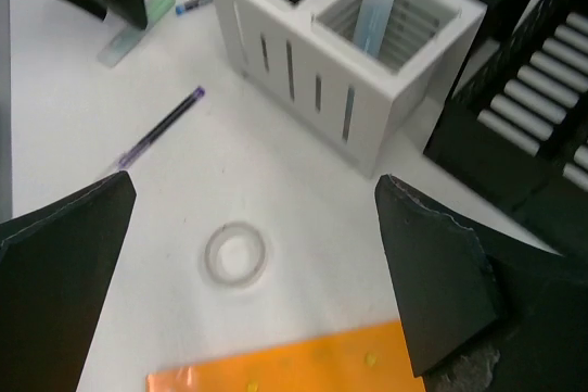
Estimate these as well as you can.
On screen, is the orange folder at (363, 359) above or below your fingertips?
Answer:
Below
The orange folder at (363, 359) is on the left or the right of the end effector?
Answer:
Right
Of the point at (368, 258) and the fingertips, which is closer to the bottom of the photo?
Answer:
The point at (368, 258)
